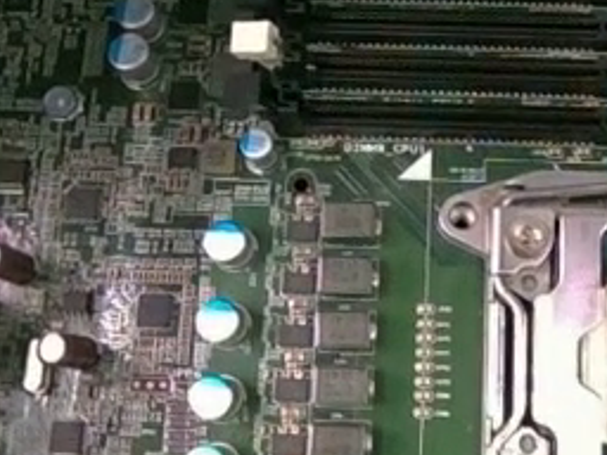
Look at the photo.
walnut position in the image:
walnut not visible
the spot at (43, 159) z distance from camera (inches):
8
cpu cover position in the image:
(572, 361)
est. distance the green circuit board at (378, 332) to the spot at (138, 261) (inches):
2
